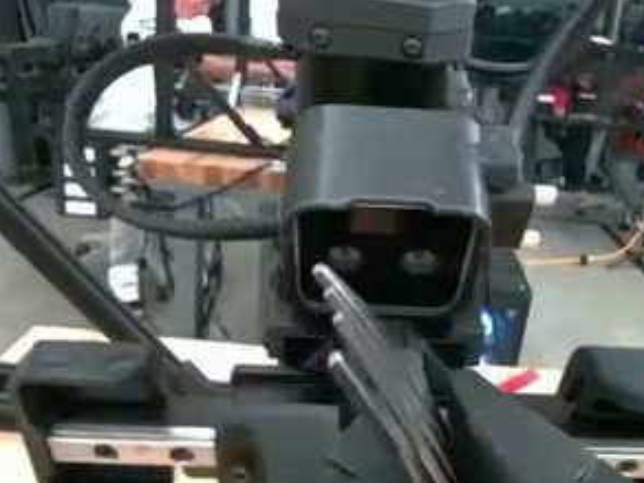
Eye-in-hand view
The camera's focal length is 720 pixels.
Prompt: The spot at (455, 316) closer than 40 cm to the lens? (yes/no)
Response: yes

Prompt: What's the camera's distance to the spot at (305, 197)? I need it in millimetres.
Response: About 170 mm from the camera.

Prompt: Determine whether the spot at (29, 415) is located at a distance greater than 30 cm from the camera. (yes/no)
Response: no

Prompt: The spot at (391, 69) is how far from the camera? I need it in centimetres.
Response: Somewhere near 21.2 cm.

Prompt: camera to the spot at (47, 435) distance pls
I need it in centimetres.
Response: It's 19.2 cm away.

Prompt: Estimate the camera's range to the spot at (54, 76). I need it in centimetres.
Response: Roughly 177.9 cm.

